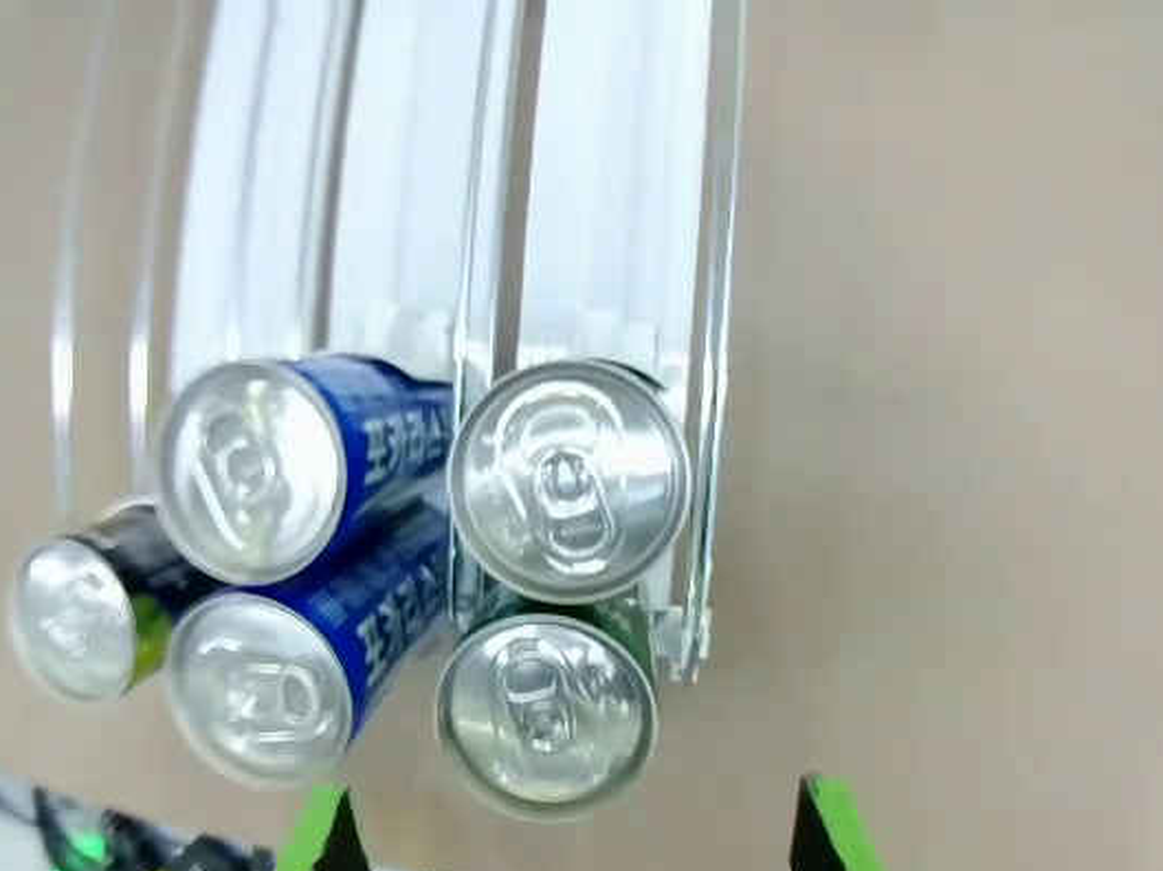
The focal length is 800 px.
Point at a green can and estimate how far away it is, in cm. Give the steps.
Pixel: (546, 713)
Opposite edges: (462, 762), (636, 658)
Span in the image = √((636 - 462)² + (762 - 658)²) = 203 px
Physical span ≈ 4.7 cm
Distance = focal length × physical span / span in the image = 800 × 4.7 / 203 = 18.5 cm
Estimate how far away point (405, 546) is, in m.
0.252
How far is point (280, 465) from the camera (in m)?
0.171
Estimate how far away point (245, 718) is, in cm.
18.5
